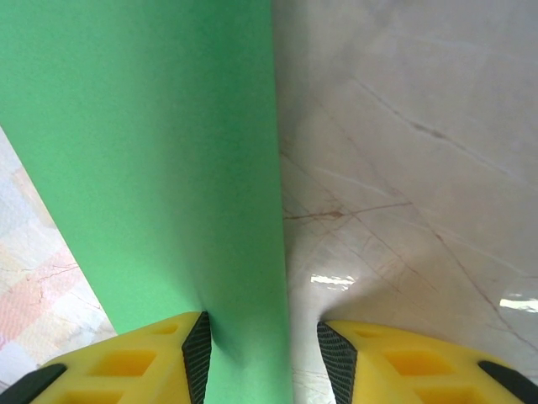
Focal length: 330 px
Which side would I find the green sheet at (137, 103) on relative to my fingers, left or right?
Left
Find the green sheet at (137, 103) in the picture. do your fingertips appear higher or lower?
Lower
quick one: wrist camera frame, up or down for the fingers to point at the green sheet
Up
